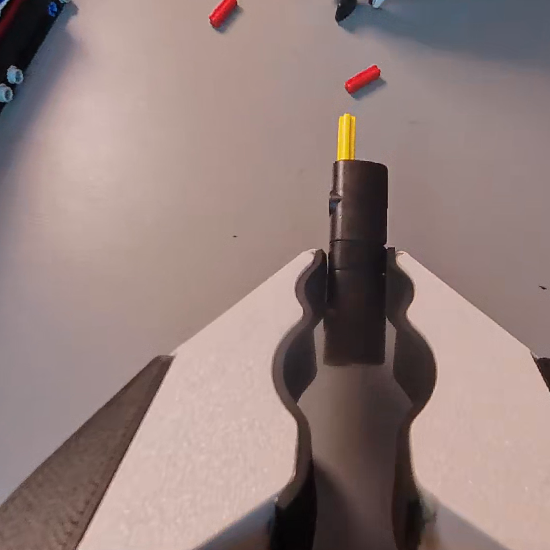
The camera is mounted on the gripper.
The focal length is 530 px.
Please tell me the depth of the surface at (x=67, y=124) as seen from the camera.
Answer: 7.7 inches
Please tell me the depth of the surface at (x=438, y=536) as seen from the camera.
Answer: 2.6 inches
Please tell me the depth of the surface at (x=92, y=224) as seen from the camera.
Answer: 7.1 inches
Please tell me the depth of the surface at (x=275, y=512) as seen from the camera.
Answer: 2.7 inches
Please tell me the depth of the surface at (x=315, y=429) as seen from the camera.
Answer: 6.0 inches
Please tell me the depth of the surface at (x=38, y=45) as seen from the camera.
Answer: 8.2 inches
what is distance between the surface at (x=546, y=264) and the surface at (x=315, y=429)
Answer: 3.9 inches
